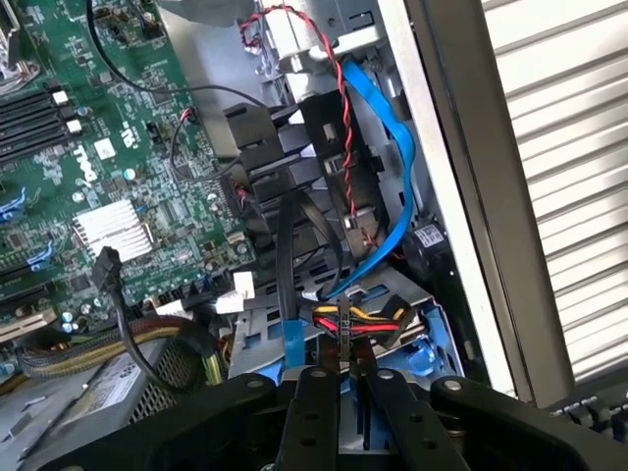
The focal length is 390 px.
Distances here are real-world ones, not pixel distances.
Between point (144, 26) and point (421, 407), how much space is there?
0.992 feet

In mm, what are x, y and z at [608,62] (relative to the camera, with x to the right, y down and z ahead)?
(273, -164, 353)

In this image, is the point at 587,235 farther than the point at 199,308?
Yes

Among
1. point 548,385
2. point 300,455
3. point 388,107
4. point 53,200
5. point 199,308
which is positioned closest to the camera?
point 300,455

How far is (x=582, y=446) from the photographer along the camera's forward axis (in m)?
0.075

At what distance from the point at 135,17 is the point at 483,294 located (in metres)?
0.295

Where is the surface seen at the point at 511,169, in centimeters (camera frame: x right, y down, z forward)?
(9.1, -3.2, 17.6)

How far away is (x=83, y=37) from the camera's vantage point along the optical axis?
0.908ft

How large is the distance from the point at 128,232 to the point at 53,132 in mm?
89

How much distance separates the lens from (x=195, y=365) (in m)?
0.303

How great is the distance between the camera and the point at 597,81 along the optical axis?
0.356 meters

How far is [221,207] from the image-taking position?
310 mm

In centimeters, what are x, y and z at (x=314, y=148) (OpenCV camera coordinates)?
(0.0, -5.4, 23.0)

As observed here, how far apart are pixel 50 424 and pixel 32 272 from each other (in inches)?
5.30

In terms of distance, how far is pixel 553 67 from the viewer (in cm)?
35.1

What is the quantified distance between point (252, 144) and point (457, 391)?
0.594 feet

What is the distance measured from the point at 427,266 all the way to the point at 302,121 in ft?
0.361

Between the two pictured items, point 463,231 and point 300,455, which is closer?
point 300,455

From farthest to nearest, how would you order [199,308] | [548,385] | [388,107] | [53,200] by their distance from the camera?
[53,200] > [199,308] > [548,385] > [388,107]

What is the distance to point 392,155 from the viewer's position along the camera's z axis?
23.2cm

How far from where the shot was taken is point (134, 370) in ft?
0.820

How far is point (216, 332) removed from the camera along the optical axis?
27.6 centimetres

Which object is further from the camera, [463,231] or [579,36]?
[579,36]
